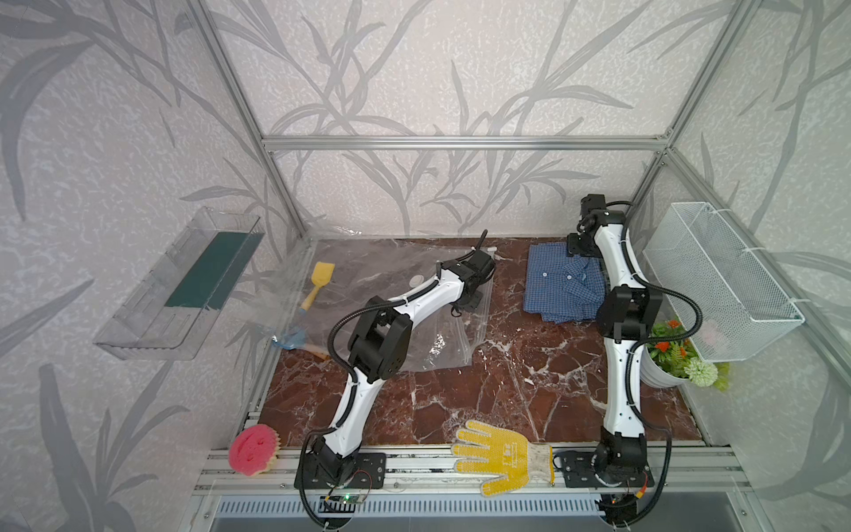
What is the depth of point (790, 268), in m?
0.647
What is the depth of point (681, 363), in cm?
75.9
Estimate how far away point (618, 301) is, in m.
0.646
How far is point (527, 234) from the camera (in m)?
1.271
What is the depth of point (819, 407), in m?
0.598
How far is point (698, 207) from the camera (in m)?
0.813
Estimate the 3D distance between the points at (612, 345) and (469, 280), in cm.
32.7
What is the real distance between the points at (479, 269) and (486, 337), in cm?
28.0
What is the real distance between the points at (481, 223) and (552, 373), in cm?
58.5
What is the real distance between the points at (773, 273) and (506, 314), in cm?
61.0
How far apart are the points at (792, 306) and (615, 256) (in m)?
0.309
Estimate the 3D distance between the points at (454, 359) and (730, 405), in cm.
67.0
